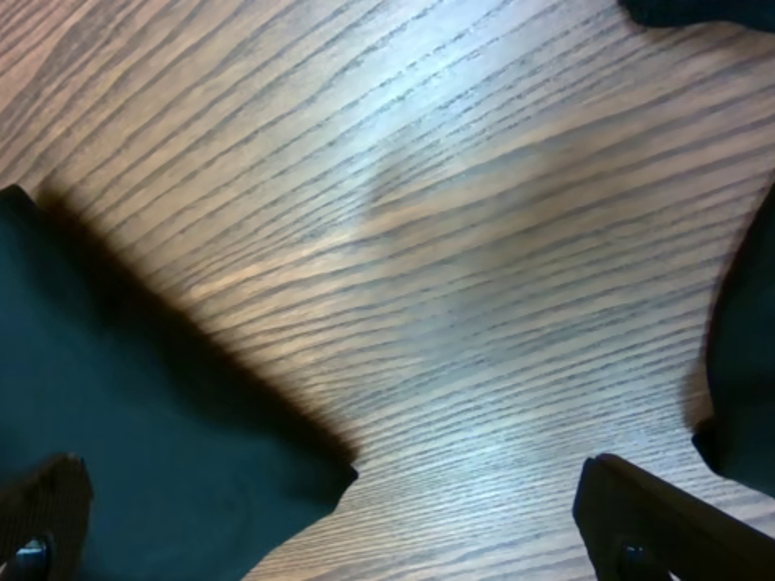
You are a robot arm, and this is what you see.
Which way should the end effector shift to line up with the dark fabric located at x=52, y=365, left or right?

Left

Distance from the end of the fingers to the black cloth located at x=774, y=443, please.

Around 17.2cm

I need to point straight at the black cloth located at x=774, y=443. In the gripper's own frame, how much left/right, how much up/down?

Right: 15.0cm and down: 5.0cm

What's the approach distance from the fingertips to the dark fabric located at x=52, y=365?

Around 11.8cm

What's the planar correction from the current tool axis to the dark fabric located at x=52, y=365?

Left: 12.1cm and down: 5.2cm

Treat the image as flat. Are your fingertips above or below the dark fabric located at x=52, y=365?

Below

